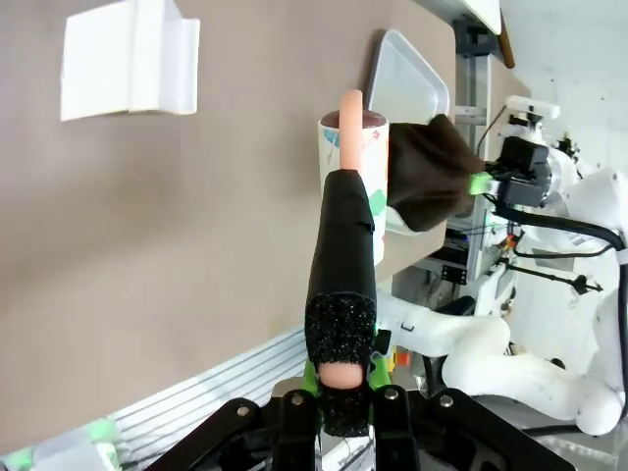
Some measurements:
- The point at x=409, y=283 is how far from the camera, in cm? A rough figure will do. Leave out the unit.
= 275
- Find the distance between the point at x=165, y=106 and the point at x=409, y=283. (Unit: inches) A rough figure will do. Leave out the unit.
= 105
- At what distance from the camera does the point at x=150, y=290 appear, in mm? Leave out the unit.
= 372
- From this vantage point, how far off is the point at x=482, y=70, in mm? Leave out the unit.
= 3130
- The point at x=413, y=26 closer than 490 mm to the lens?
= No.
